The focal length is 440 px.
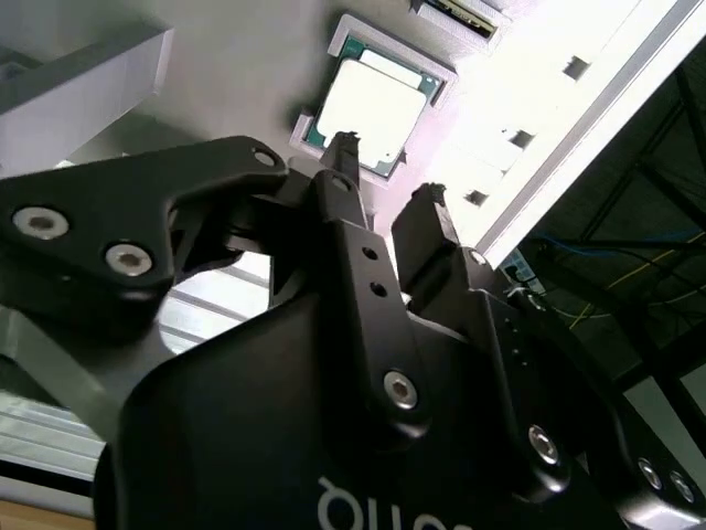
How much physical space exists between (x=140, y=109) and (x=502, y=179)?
0.640 ft

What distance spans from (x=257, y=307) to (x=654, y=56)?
0.874ft

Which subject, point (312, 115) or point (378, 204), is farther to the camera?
point (378, 204)

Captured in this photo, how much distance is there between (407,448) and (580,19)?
0.208 m

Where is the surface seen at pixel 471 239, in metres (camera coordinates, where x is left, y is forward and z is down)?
(-0.074, 0.268, -0.015)

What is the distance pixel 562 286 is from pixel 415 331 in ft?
4.444

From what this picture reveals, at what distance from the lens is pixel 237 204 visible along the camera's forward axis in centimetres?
10.6

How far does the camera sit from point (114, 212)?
7.3 centimetres

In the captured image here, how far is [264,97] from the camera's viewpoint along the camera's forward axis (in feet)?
0.700

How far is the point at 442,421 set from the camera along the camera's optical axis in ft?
0.253

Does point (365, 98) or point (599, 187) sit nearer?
point (365, 98)

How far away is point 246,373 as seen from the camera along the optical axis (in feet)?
0.220

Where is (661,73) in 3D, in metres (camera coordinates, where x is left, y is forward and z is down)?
(-0.146, 0.203, -0.089)

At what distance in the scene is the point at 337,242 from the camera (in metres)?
0.093

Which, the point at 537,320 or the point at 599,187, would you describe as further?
the point at 599,187

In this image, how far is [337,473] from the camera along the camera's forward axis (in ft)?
0.201

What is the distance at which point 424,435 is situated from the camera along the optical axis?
7.2cm

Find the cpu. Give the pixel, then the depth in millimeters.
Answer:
(370,116), 203 millimeters
